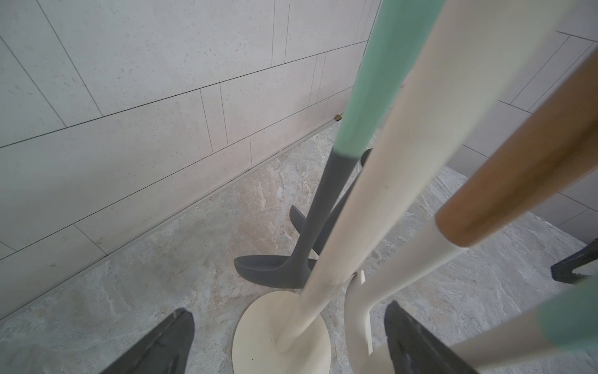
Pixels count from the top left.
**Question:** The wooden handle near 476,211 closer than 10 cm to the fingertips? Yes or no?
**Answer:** Yes

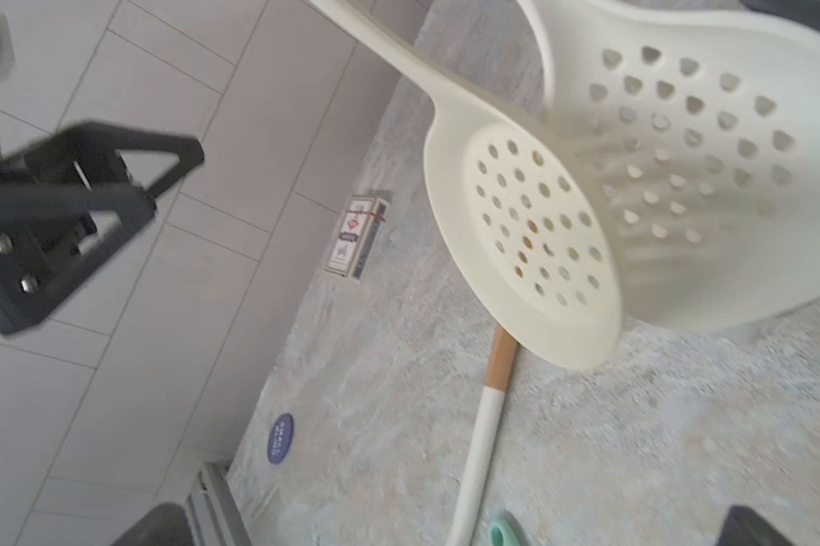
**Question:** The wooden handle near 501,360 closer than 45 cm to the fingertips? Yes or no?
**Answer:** Yes

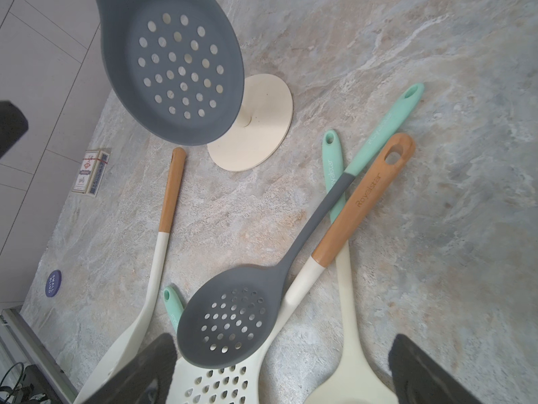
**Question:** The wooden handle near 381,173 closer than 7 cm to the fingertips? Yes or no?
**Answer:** No

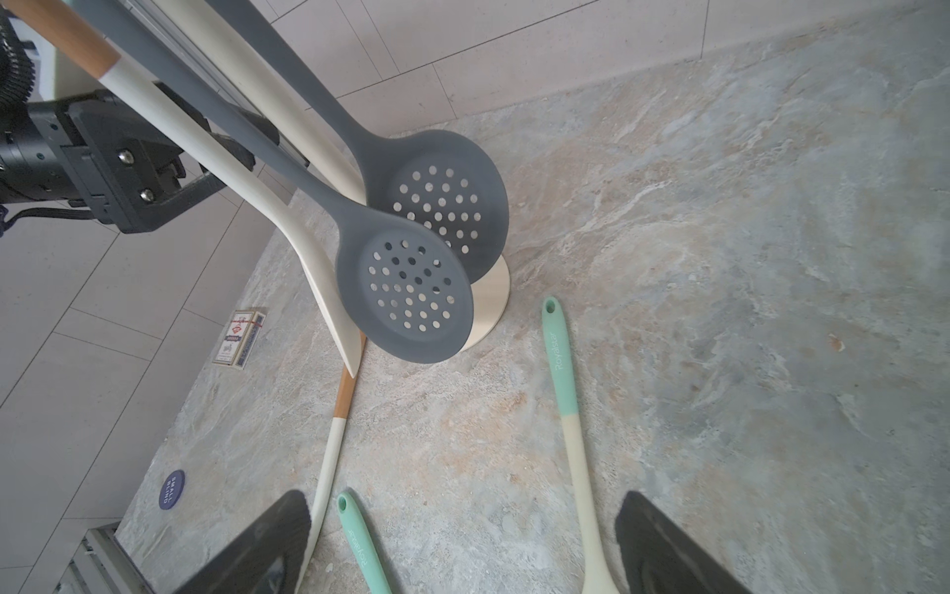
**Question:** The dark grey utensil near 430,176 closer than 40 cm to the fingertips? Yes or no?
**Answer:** Yes

